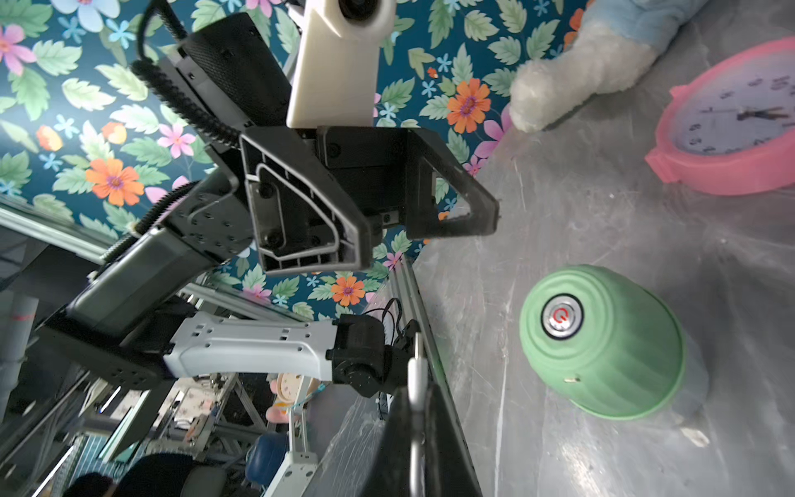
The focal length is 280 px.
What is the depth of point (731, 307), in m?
0.20
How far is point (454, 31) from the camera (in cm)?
53.0
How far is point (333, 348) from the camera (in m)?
0.37
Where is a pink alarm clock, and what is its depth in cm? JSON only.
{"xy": [724, 149], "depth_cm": 20.8}
